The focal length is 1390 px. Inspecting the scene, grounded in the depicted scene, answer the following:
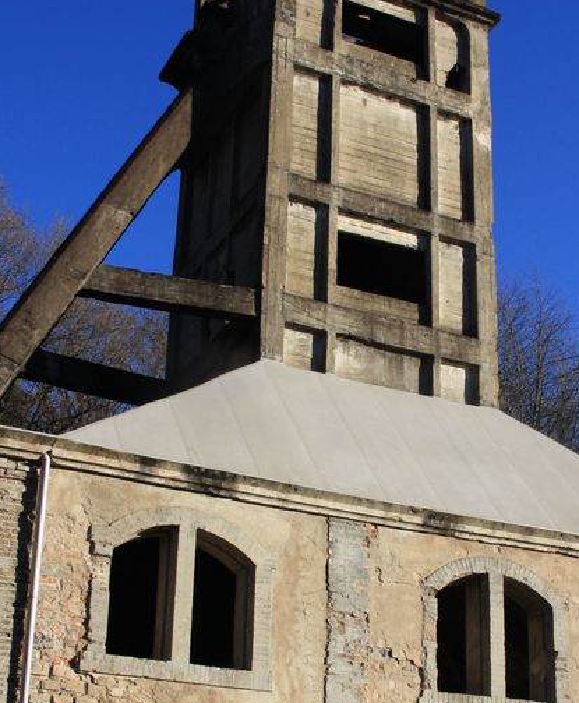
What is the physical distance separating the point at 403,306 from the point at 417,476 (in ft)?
14.1

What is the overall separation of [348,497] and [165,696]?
3229mm

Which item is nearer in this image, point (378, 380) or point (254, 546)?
point (254, 546)

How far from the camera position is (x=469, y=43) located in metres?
23.9

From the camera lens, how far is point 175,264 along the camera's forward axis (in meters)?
24.6

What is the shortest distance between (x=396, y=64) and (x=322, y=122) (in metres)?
2.13

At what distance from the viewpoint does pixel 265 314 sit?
20235 millimetres

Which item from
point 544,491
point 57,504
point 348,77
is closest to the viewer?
point 57,504

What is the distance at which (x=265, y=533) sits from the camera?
16115mm

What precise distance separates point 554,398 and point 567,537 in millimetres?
21024

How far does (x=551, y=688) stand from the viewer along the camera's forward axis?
16865mm

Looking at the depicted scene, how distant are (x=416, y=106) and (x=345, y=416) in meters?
6.50

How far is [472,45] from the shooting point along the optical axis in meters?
23.9

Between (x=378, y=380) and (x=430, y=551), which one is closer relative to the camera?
(x=430, y=551)

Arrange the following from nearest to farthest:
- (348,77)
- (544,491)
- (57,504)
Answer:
(57,504), (544,491), (348,77)

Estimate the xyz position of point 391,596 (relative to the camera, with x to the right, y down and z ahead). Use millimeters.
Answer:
(1212, 2913, 16540)

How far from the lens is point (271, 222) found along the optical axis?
20822 mm

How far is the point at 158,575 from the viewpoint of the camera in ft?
56.7

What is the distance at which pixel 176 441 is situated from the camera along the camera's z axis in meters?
16.5

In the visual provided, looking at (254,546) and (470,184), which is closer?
(254,546)

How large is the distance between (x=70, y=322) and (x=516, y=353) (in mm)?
12514

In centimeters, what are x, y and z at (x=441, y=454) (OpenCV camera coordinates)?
(208, 140, 1893)

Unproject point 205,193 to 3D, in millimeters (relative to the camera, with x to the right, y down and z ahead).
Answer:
(-1419, -2699, 23914)
